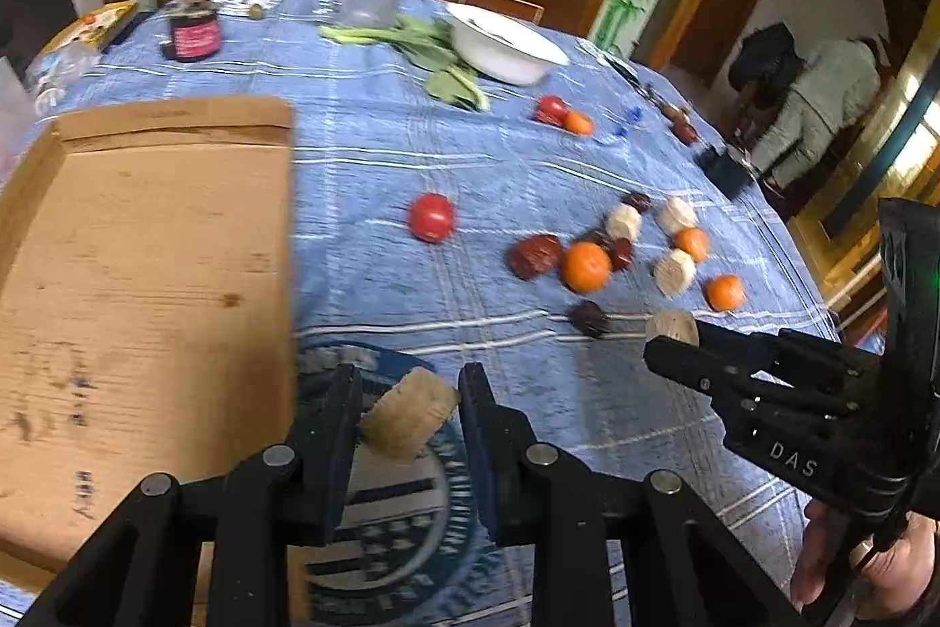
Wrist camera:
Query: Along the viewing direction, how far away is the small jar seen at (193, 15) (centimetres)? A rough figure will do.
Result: About 31 cm.
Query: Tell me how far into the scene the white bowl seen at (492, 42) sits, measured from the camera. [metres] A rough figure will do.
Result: Roughly 0.38 m.
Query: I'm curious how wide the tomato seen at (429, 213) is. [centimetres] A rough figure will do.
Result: I'd estimate 3 cm.
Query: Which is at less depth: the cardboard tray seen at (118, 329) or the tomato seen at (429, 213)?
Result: The cardboard tray is in front.
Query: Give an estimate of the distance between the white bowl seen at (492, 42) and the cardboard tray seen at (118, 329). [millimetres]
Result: Roughly 408 mm in a straight line.
